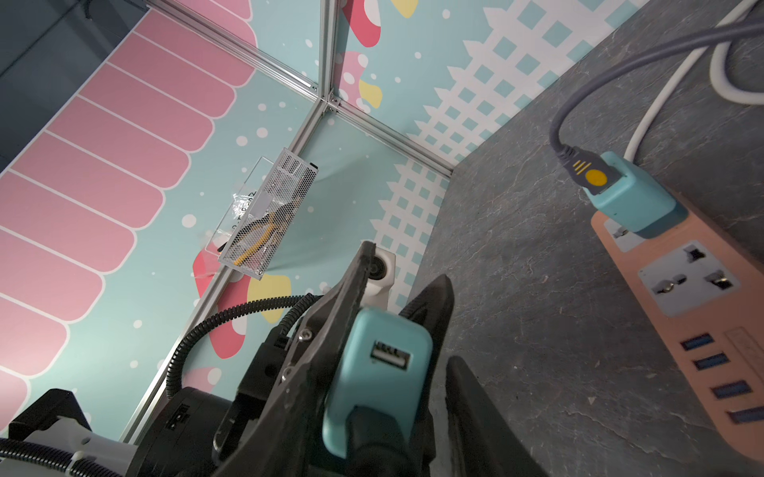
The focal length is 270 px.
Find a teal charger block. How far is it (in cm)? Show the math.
Pixel: (372, 383)
Edges: (334, 376), (419, 399)
Apparent span = √((419 − 334)² + (399 − 376)²) = 88 px
Real span ≈ 2.6 cm
Depth = focal length × real span / apparent span = 270 × 2.6 / 88 = 8.0 cm
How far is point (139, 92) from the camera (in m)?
0.669
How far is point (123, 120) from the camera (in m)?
0.649
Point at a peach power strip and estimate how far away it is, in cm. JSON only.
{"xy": [685, 274], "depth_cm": 15.2}
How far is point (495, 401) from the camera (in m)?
0.273
